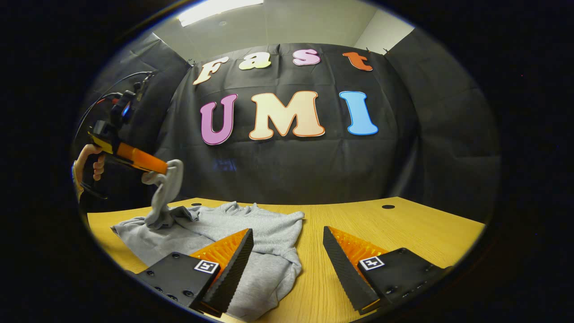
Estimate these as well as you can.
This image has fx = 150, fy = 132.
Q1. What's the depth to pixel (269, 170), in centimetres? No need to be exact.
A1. roughly 69 cm

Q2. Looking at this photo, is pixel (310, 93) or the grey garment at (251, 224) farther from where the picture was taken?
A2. pixel (310, 93)

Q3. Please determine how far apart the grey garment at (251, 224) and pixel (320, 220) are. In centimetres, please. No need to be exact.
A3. roughly 23 cm

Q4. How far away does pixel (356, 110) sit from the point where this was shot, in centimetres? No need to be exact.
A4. roughly 65 cm

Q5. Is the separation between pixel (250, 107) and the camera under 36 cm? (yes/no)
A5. no

